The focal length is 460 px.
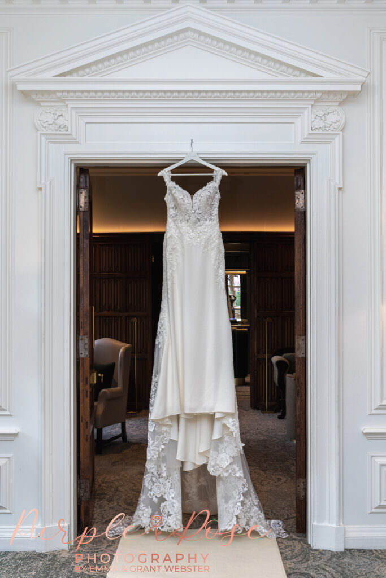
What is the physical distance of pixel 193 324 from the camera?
2822mm

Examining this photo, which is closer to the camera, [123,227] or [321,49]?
[321,49]

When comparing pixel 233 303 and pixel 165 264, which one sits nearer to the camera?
pixel 165 264

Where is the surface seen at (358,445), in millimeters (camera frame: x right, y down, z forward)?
(1005, 955, 2791)

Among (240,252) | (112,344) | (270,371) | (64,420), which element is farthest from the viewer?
(240,252)

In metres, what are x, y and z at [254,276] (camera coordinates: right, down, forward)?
(0.82, -0.17, 6.10)

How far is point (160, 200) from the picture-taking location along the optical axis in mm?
6082

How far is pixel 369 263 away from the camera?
2.82 m

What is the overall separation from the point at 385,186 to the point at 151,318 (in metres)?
3.90

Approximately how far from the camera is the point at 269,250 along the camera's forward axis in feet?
20.0

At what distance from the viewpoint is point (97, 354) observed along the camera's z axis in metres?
5.06

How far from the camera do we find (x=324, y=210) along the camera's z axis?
2.78 meters

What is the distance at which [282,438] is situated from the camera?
5.04 meters

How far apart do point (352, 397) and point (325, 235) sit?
101 cm

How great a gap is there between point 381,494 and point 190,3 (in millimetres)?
3182

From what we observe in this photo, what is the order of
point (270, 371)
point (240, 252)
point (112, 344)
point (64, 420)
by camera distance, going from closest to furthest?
point (64, 420) < point (112, 344) < point (270, 371) < point (240, 252)

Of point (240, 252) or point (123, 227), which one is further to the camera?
point (240, 252)

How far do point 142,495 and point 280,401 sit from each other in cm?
365

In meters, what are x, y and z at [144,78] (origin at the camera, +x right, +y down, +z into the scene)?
(-0.29, -1.26, 2.74)

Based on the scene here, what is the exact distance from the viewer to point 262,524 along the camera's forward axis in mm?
2809

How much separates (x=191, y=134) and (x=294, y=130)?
2.05 ft

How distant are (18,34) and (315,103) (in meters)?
1.86

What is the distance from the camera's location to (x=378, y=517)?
2.77m
